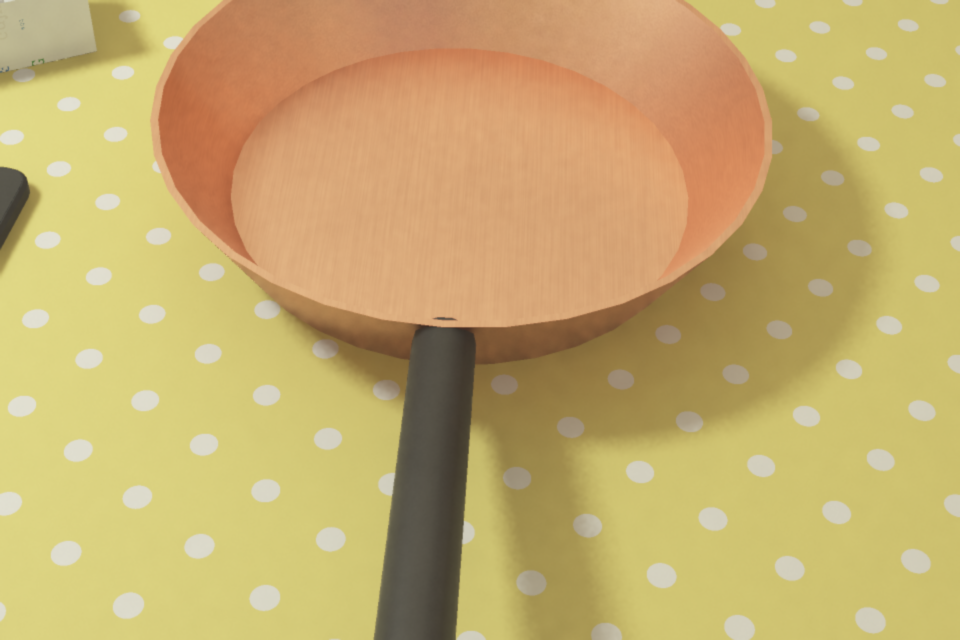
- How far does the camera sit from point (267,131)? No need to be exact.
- 25 inches
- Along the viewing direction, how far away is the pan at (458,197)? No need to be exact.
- 24 inches
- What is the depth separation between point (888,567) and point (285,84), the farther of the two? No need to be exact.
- 6 inches
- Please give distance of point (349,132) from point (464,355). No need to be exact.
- 7 inches
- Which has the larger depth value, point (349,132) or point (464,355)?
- point (349,132)
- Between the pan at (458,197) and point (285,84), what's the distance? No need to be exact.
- 4 inches
